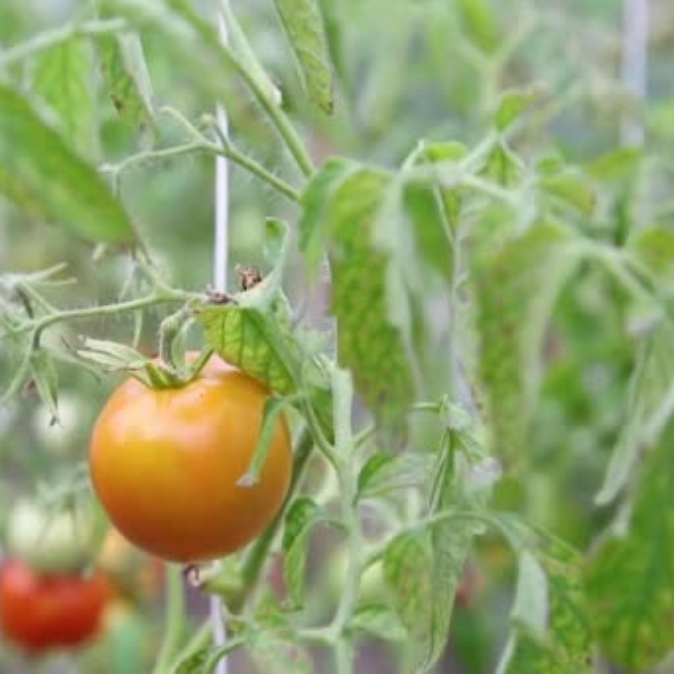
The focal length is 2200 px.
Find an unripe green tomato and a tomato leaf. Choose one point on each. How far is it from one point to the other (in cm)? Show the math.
Unripe green tomato: at (50, 537), depth ≈ 123.0 cm
Tomato leaf: at (367, 302), depth ≈ 64.6 cm
Offset in the image plane ≈ 19.4 cm
Depth offset = 123.0 - 64.6 = 58.4 cm
Straight-line distance = √(offset in the image plane² + depth offset²) = √(19.4² + 58.4²) = 61.5 cm
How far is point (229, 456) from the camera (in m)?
0.708
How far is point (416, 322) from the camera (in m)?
0.637
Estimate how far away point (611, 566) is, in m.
0.857
